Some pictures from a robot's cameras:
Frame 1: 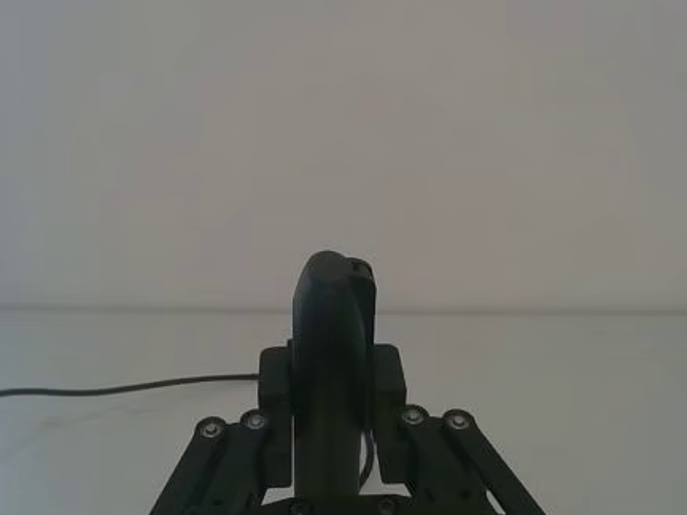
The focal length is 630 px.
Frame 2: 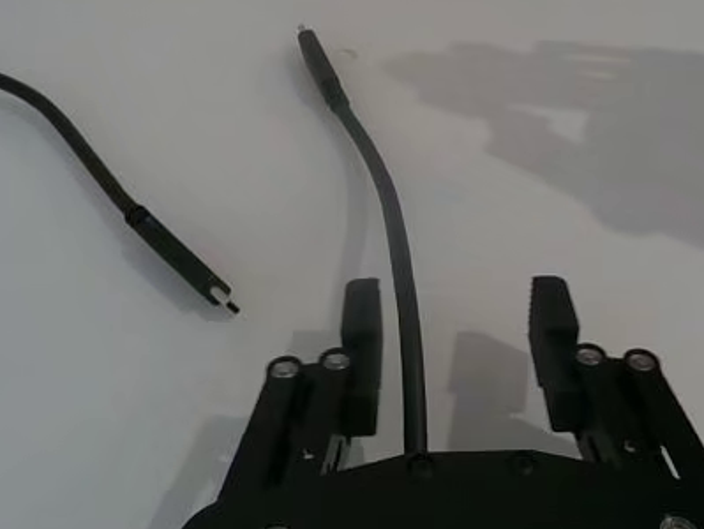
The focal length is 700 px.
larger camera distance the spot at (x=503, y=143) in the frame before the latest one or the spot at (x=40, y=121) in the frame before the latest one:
spot at (x=40, y=121) in the frame before the latest one
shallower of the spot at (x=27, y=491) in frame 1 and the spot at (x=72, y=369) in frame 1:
spot at (x=27, y=491) in frame 1
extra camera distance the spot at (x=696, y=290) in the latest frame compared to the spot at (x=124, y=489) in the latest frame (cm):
3.9
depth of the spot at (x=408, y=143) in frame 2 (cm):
22.2
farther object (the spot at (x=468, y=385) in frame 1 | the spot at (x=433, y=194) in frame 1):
spot at (x=433, y=194) in frame 1
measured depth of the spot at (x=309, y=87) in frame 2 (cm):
23.6
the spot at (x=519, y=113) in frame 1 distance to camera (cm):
48.5
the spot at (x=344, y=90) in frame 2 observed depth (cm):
23.6
